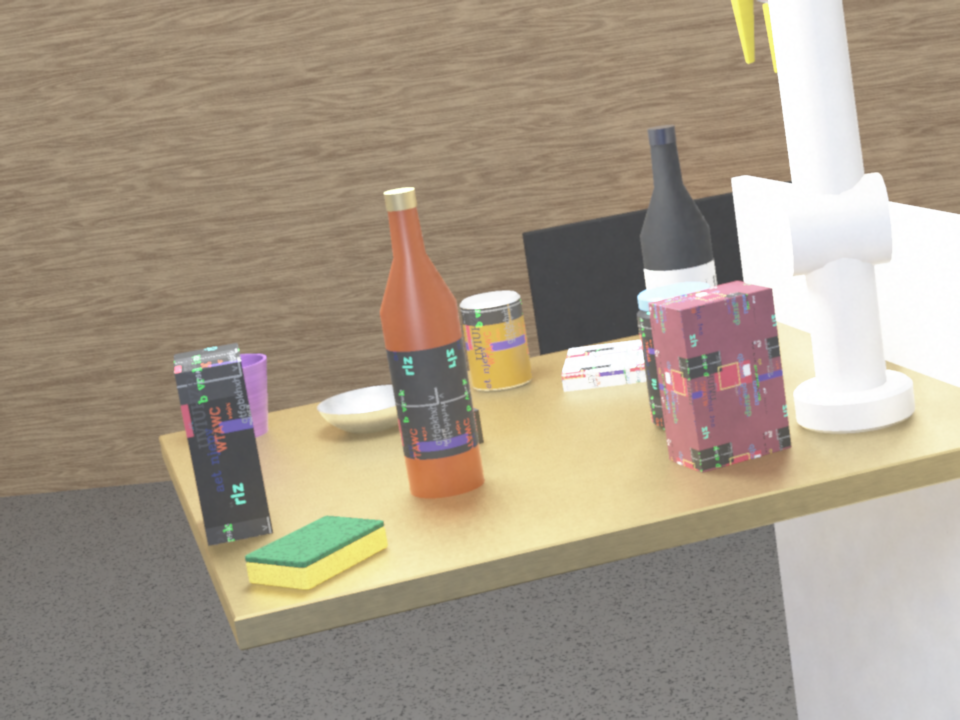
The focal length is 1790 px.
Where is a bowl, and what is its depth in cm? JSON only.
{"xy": [361, 401], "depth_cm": 213.1}
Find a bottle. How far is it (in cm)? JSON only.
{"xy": [427, 364], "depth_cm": 173.5}
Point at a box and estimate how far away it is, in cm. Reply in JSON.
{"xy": [720, 375], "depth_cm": 170.4}
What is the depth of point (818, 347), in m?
1.788
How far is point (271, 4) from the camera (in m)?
5.231
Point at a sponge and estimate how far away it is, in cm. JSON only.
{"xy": [316, 552], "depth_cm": 156.9}
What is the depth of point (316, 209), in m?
5.356
